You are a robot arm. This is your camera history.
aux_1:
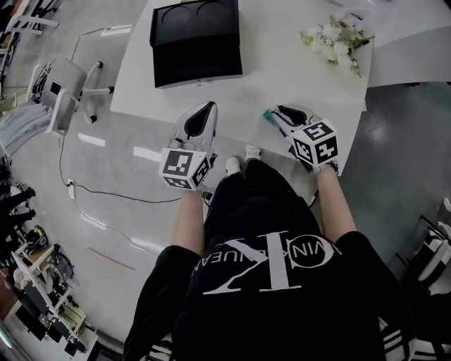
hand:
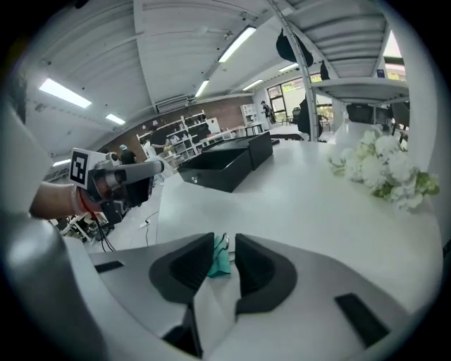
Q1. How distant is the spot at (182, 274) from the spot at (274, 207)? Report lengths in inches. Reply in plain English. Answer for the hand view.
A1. Going straight from the spot at (274, 207) to the spot at (182, 274) covers 6.2 in.

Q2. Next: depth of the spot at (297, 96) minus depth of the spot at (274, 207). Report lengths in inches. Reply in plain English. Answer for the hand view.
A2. The range offset of the spot at (297, 96) beyond the spot at (274, 207) is 122.1 in.

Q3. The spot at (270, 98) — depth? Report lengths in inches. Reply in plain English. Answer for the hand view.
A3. The depth of the spot at (270, 98) is 173.4 in.

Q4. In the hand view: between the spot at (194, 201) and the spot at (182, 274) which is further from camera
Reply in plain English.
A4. Of the spot at (194, 201) and the spot at (182, 274), the one sitting further away is the spot at (194, 201).

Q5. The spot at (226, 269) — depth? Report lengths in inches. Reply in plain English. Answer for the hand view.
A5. Measured from the camera, the spot at (226, 269) is 3.9 in away.

